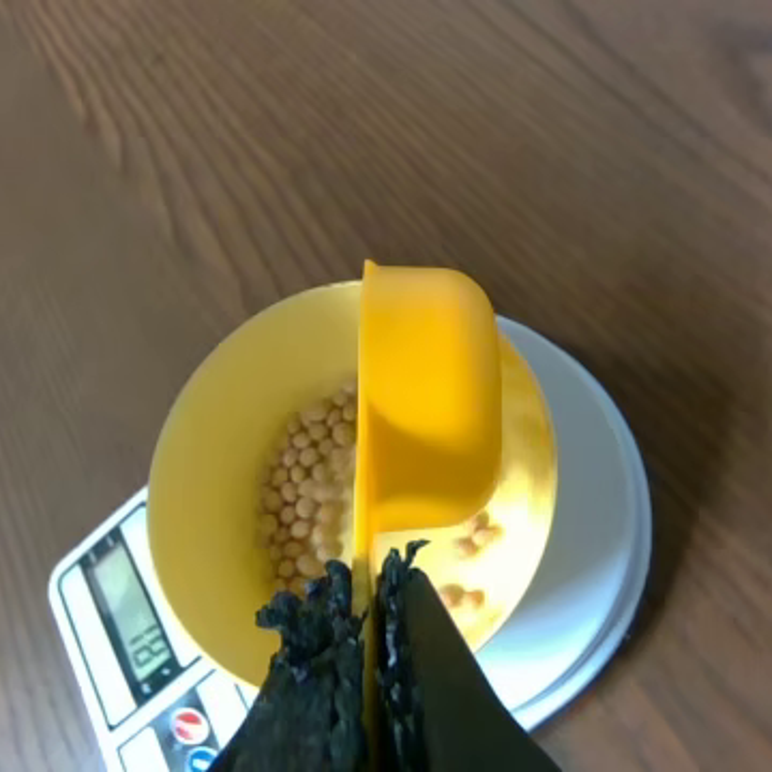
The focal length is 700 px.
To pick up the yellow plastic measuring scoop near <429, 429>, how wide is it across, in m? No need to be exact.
0.03 m.
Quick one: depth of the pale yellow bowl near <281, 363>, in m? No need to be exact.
0.23 m.
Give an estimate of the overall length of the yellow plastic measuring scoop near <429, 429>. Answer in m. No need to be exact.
0.06 m.
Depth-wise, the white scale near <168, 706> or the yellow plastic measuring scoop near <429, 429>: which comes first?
The yellow plastic measuring scoop.
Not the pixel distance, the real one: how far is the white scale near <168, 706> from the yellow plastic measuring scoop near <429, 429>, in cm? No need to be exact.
17 cm.
